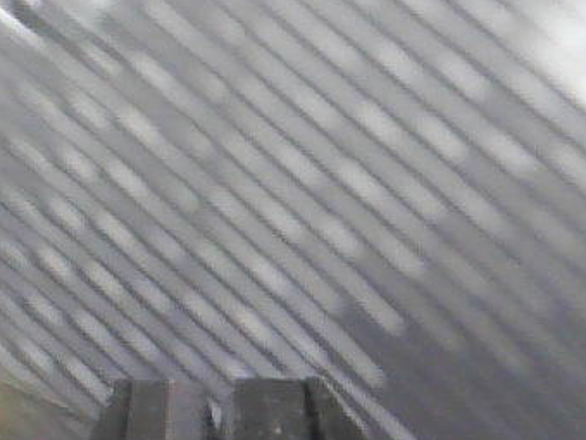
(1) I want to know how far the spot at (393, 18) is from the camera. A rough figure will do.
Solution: Roughly 23 centimeters.
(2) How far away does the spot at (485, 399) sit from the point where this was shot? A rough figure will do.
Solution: Roughly 24 centimeters.
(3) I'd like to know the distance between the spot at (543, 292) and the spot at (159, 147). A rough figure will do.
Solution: Roughly 11 centimeters.
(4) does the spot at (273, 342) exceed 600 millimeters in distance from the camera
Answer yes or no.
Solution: No.
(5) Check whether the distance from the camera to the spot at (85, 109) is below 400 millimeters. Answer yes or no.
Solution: Yes.
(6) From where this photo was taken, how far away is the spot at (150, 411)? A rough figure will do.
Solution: Roughly 10 centimeters.
